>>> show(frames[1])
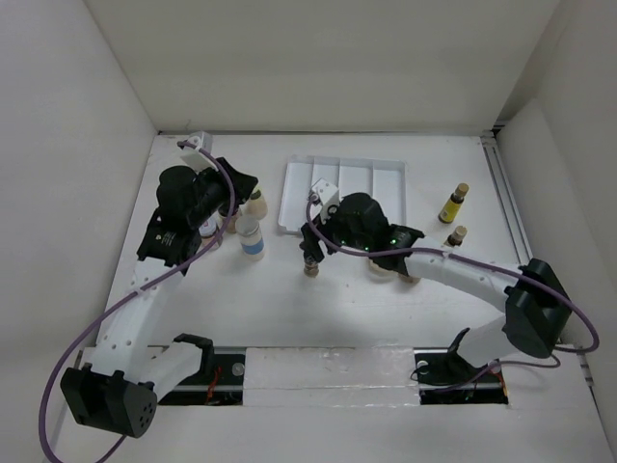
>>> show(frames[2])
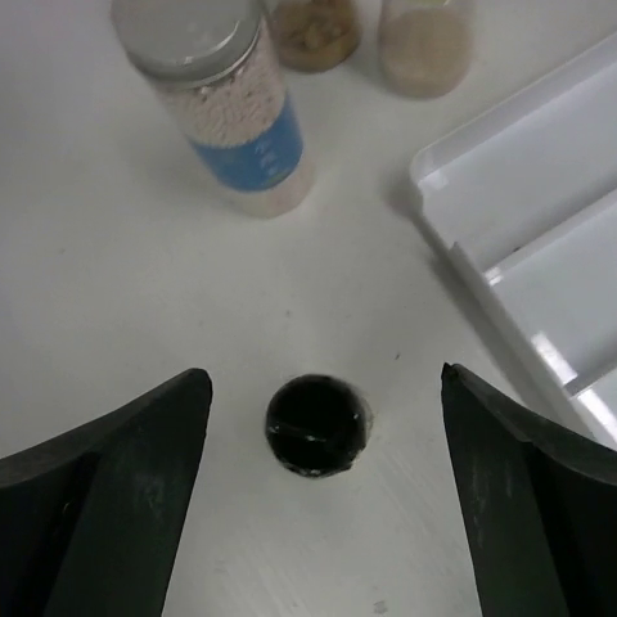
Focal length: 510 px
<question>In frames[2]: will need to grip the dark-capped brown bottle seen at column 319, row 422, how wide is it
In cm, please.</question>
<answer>4.1 cm</answer>
